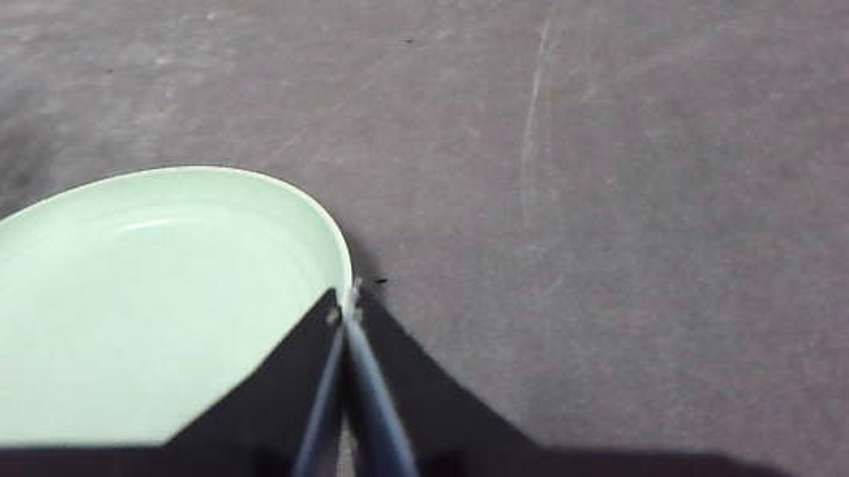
The approach-axis offset between the TCP and the plate located at 95,319 is 154 millimeters.
For pointing at the plate located at 95,319, the required shift in the wrist image is down.
The TCP must translate sideways to align with the plate located at 95,319, by 108 millimeters left.
